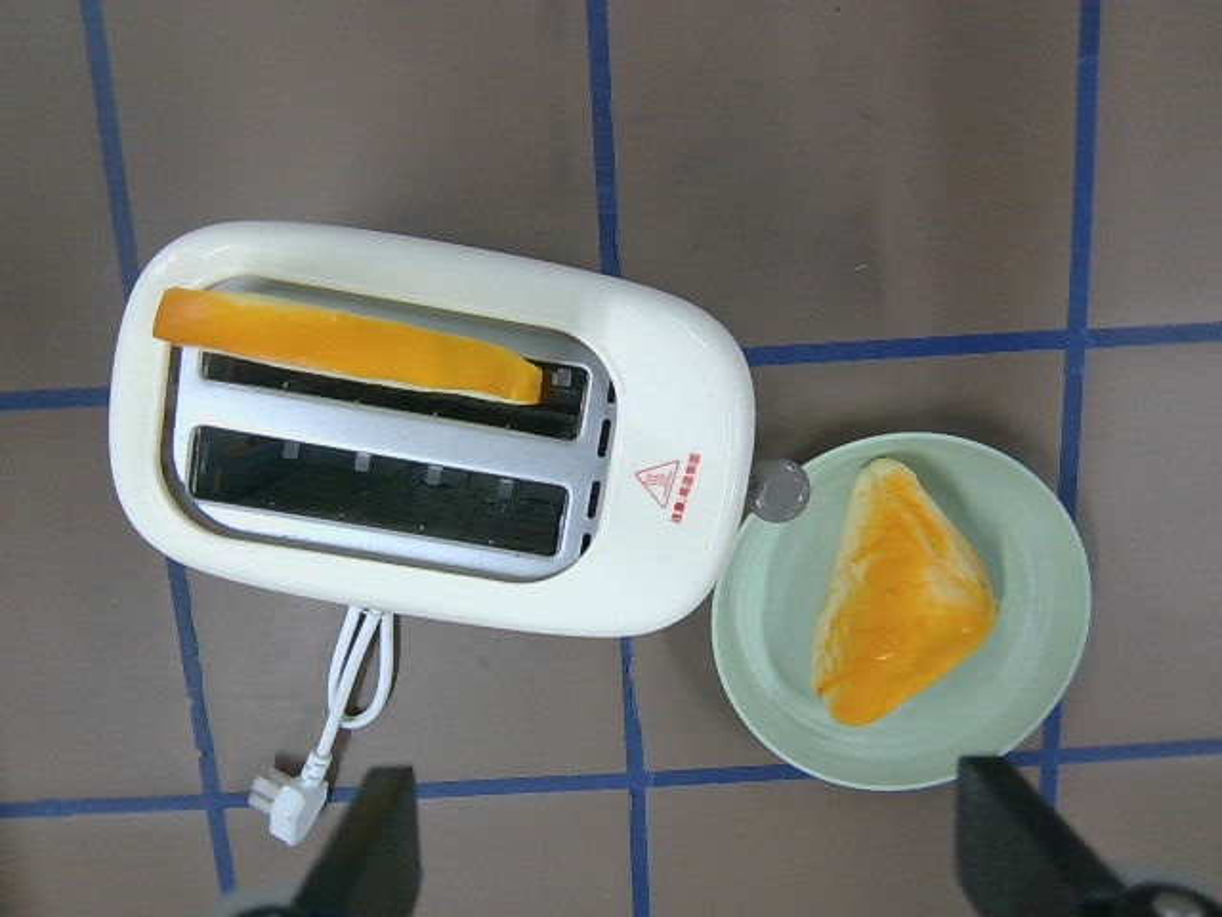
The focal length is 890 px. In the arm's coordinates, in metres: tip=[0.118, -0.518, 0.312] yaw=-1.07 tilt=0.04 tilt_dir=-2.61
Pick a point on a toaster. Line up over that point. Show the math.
Toaster: at (579, 514)
Spot straight below the gripper: (649, 561)
Error right in the picture ≈ -0.024 m
Error up in the picture ≈ 0.017 m
Picture right, in the arm's axes = (cos(yaw), sin(yaw)) = (cos(-1.07), sin(-1.07)) = (0.480, -0.877)
Picture up, in the arm's axes = (-sin(yaw), cos(yaw)) = (0.877, 0.480)
Move = error right × picture right + error up × picture up = -0.024 × (0.480, -0.877) + 0.017 × (0.877, 0.480) = (0.003, 0.029) m
Target = tip + move = (0.118, -0.518) + (0.003, 0.029) = (0.121, -0.489) m
Distance to move = √(0.003² + 0.029²) = 0.029 m
Lined up already (within 0.02 m)? 0.029 ≥ 0.02, so no
